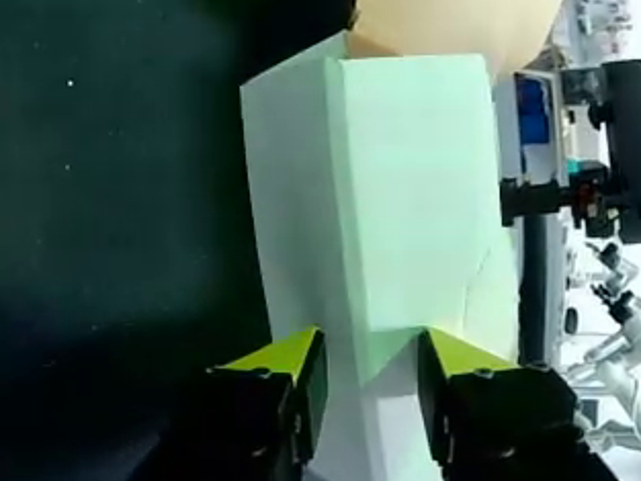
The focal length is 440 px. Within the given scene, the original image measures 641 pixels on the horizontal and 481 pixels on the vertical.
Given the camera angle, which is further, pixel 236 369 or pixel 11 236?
pixel 236 369

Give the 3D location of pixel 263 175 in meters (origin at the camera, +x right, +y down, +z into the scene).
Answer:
(-0.017, -0.019, 0.124)

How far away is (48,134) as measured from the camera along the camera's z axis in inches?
3.03

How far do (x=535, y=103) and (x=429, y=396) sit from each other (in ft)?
14.833

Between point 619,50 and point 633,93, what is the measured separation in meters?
4.885

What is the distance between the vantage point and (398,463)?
112mm

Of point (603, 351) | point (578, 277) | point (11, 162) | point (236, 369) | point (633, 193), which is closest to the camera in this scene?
point (11, 162)

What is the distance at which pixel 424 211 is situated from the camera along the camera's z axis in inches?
4.21

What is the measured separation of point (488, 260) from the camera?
0.115m

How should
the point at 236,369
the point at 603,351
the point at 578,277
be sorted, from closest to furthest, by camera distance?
1. the point at 236,369
2. the point at 603,351
3. the point at 578,277

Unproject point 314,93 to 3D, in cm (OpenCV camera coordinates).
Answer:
(-0.2, -3.5, 10.0)

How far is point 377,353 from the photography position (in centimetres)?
10.8

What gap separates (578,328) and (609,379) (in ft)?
10.038

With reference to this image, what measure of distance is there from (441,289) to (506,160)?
0.471 meters

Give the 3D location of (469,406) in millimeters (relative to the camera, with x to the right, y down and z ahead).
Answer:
(28, 33, 76)

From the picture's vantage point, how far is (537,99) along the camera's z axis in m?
3.799

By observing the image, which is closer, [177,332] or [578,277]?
[177,332]

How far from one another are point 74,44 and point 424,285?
0.104 m

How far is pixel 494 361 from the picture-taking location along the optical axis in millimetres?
91

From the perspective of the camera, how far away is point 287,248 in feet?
0.397

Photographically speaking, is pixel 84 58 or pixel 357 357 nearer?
pixel 84 58

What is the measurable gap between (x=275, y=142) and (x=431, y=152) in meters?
0.042

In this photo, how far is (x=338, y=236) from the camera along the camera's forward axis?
0.103 m
